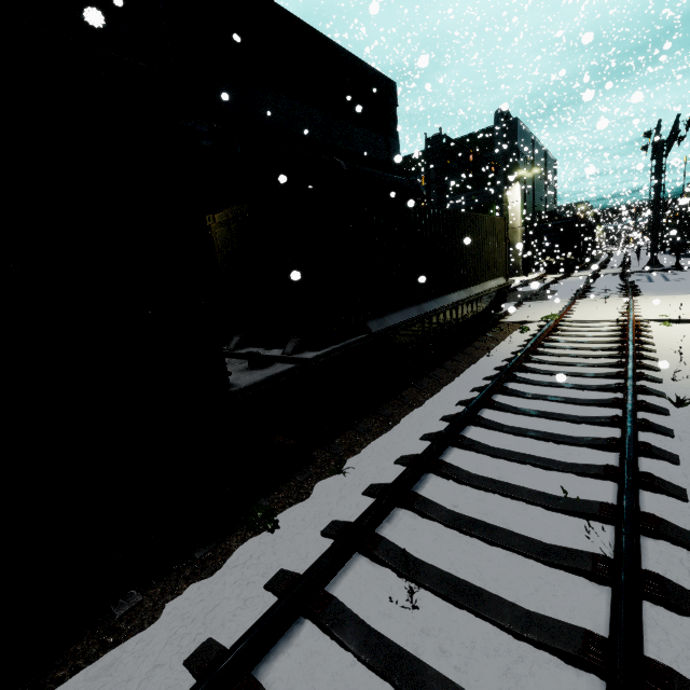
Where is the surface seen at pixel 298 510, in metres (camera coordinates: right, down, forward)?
(-0.59, 2.07, 4.32)

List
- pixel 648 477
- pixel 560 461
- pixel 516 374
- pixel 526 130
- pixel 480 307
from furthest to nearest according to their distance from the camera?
1. pixel 526 130
2. pixel 480 307
3. pixel 516 374
4. pixel 560 461
5. pixel 648 477

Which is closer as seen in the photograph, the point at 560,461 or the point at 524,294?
the point at 560,461

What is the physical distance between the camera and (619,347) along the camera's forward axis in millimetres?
8516

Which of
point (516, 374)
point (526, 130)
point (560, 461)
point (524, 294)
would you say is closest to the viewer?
point (560, 461)

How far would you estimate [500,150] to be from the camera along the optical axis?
108 ft

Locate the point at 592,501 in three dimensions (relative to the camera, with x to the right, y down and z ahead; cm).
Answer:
(256, 162, 357)

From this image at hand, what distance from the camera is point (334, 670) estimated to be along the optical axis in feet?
7.98

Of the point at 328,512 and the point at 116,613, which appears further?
the point at 328,512

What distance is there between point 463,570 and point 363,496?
1438mm

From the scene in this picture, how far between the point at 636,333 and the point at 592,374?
3.78m

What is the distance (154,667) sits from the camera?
2629 mm

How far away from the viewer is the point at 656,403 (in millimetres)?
5684

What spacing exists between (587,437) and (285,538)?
427 cm

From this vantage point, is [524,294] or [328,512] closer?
[328,512]

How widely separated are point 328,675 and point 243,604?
3.30 ft

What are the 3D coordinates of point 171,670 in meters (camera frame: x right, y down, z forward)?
(-1.30, 2.44, 2.59)

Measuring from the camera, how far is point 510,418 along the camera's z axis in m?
5.81

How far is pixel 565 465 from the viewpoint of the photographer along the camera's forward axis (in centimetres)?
432

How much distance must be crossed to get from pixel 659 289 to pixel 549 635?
22.7 m

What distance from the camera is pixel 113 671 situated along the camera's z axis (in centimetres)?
272

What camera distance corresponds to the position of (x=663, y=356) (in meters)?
7.91

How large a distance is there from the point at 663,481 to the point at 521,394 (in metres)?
2.89
